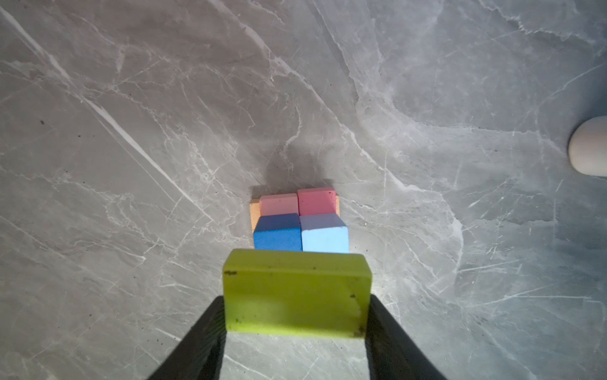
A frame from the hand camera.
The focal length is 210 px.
Which has more distance from the camera: the dark-blue cube seen at (277, 234) or the lime bar?
The dark-blue cube.
What's the physical length of the lime bar in cm?
6.0 centimeters.
